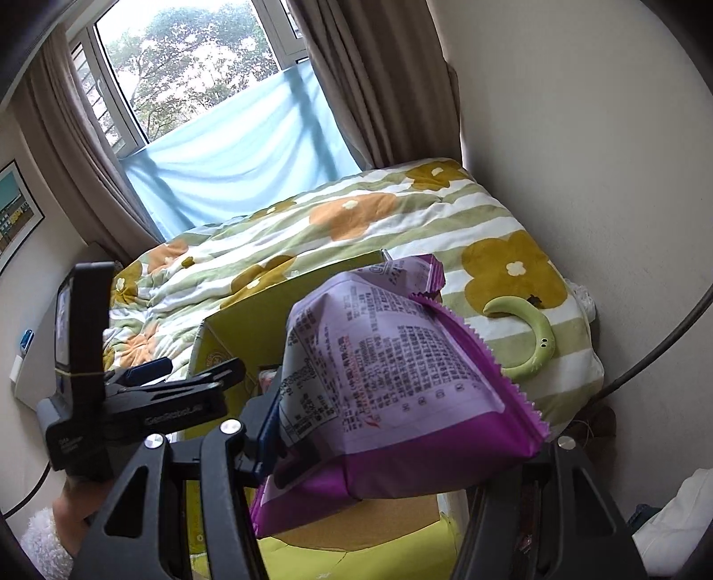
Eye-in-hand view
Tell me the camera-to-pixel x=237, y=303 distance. approx. 0.321 metres
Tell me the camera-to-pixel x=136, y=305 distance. approx. 1.007 metres
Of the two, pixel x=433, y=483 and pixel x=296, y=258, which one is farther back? pixel x=296, y=258
